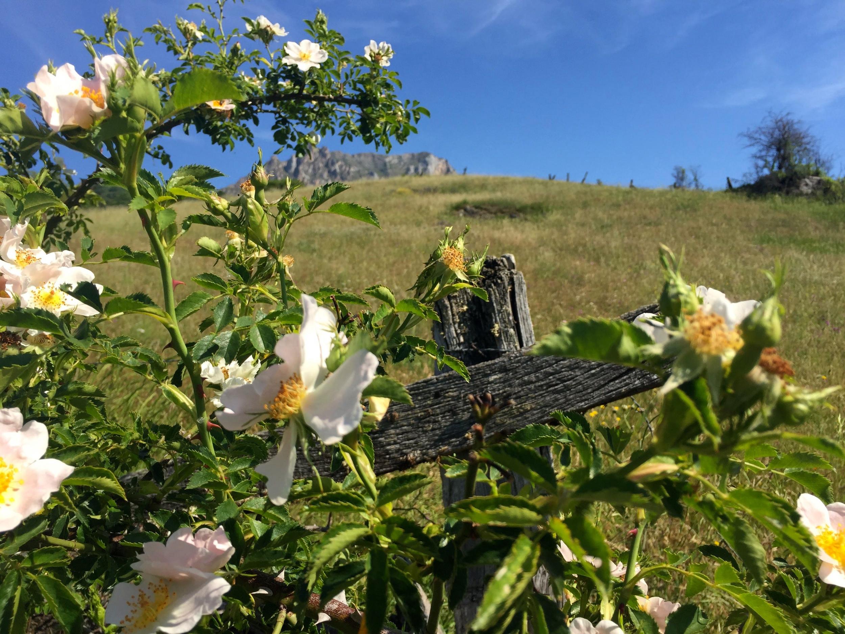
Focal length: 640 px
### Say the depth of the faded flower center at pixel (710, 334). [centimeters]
14.3 cm

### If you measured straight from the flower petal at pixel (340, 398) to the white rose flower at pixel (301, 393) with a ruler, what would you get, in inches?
0.8 in

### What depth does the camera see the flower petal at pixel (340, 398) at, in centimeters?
16.6 cm

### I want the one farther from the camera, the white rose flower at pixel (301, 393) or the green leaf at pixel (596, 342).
the white rose flower

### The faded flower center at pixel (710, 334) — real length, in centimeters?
1.3 cm

